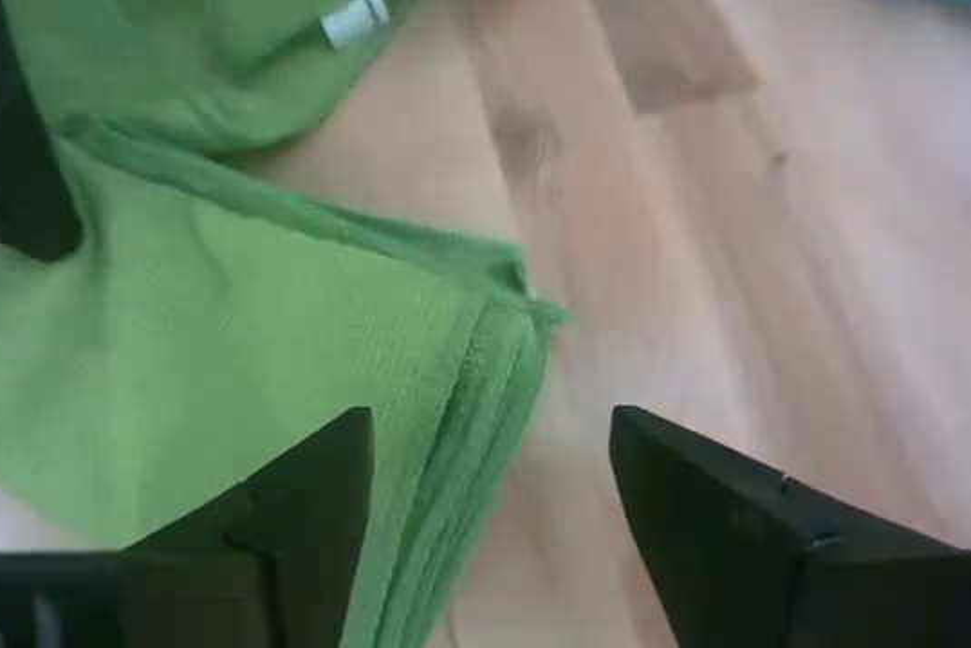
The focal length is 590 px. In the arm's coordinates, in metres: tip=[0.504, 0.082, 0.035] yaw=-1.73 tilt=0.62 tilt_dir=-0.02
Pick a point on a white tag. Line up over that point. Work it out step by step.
White tag: pixel (356, 26)
Going straight down, the gripper lands at: (494, 438)
Error right in the picture ≈ -0.041 m
Error up in the picture ≈ 0.129 m
Picture right, in the arm's axes = (cos(yaw), sin(yaw)) = (cos(-1.73), sin(-1.73)) = (-0.159, -0.987)
Picture up, in the arm's axes = (-sin(yaw), cos(yaw)) = (0.987, -0.159)
Move = error right * picture right + error up * picture up = -0.041 * (-0.159, -0.987) + 0.129 * (0.987, -0.159) = (0.134, 0.020) m
New position = tip + move = (0.504, 0.082) + (0.134, 0.020) = (0.638, 0.102) m
Length of the move = sqrt(0.134^2 + 0.020^2) = 0.135 m
Lined up to begin with (within 0.02 m)? 0.135 >= 0.02, so no
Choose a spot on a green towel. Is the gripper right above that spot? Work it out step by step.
Green towel: pixel (123, 370)
Going straight down, the gripper lands at: (494, 438)
Error right in the picture ≈ -0.095 m
Error up in the picture ≈ 0.017 m
Picture right, in the arm's axes = (cos(yaw), sin(yaw)) = (cos(-1.73), sin(-1.73)) = (-0.159, -0.987)
Picture up, in the arm's axes = (-sin(yaw), cos(yaw)) = (0.987, -0.159)
Move = error right * picture right + error up * picture up = -0.095 * (-0.159, -0.987) + 0.017 * (0.987, -0.159) = (0.032, 0.091) m
New position = tip + move = (0.504, 0.082) + (0.032, 0.091) = (0.536, 0.173) m
Length of the move = sqrt(0.032^2 + 0.091^2) = 0.096 m
Lined up (within 0.02 m)? 0.096 >= 0.02, so no
